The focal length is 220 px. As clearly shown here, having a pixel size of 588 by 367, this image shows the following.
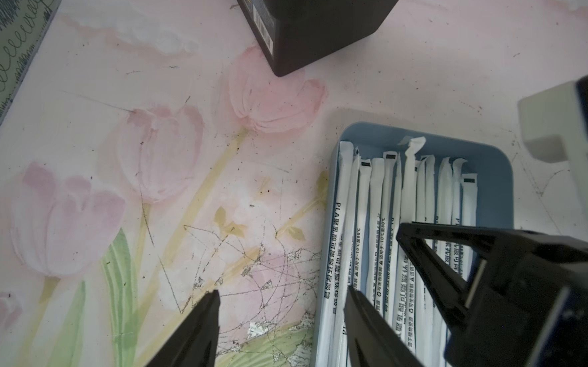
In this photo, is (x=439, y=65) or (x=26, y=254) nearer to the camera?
(x=26, y=254)

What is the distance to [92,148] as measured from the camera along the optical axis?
222mm

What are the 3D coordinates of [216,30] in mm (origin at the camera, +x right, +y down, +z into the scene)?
(-92, -169, 256)

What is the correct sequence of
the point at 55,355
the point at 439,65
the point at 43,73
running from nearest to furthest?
the point at 55,355, the point at 43,73, the point at 439,65

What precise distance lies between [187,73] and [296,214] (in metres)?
0.192

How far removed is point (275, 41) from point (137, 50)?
16.6 centimetres

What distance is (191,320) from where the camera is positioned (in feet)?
0.247

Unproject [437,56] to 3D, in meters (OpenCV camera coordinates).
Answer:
(0.183, -0.153, 0.292)

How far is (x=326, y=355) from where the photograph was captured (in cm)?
22.7

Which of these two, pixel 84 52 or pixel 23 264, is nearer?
pixel 23 264

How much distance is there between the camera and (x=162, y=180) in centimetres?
22.8

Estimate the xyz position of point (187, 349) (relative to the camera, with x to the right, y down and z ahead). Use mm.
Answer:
(-32, 47, 66)

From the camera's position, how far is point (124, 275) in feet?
0.698

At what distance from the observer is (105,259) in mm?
212

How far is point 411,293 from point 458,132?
188mm

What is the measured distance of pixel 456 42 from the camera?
0.980 ft

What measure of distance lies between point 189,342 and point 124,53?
29.6cm

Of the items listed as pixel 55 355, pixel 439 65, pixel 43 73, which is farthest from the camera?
pixel 439 65

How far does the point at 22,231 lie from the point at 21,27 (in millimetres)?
201

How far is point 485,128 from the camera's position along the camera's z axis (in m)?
0.288

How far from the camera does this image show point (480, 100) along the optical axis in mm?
292

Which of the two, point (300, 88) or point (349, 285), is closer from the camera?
point (349, 285)

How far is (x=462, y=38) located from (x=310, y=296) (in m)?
0.360
